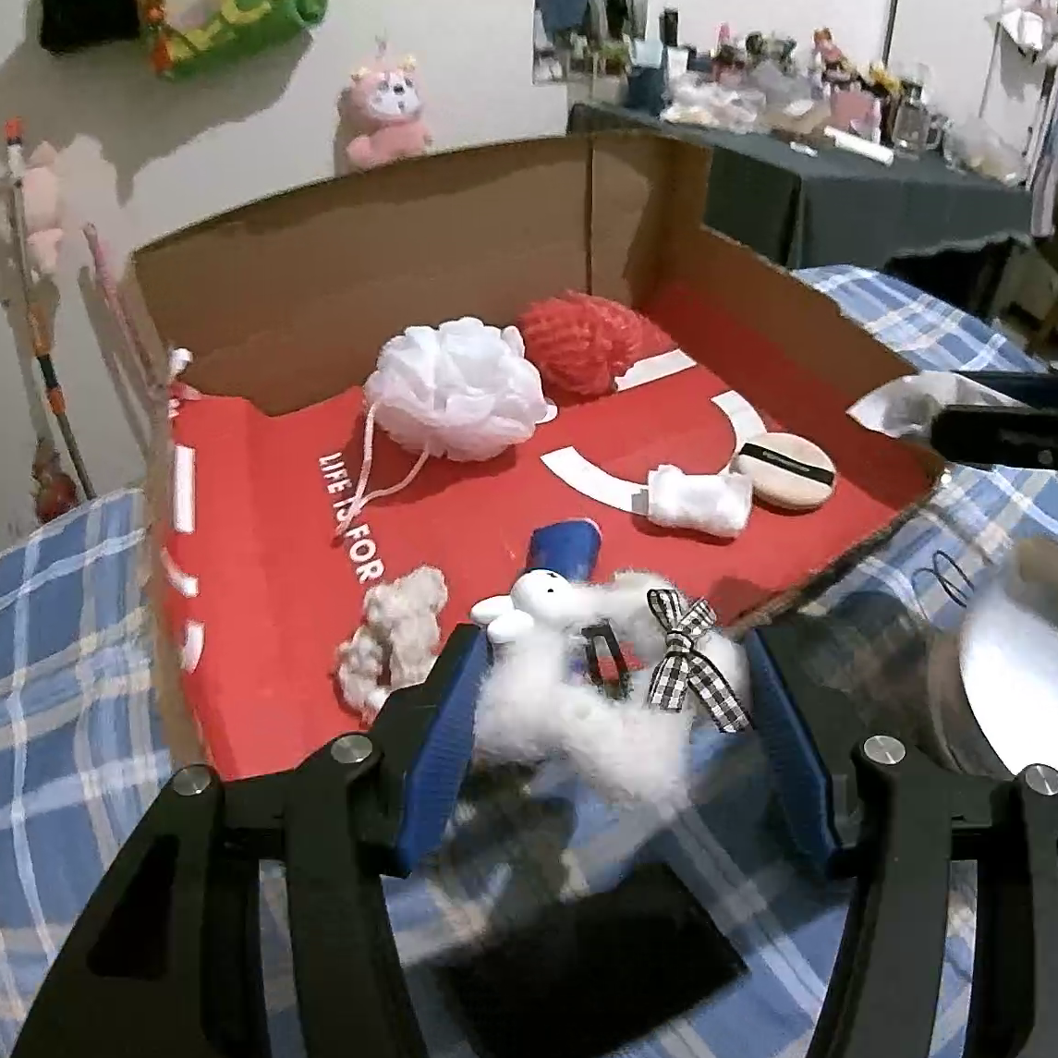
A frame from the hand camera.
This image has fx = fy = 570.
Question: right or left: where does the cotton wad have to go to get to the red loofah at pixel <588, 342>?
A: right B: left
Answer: A

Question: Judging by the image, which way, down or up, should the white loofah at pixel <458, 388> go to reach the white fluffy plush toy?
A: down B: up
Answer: A

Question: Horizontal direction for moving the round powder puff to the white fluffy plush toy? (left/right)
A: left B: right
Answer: A

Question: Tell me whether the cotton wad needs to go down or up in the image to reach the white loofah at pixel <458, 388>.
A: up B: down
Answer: A

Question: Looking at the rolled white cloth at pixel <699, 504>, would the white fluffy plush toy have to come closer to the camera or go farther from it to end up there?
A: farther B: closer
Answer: A

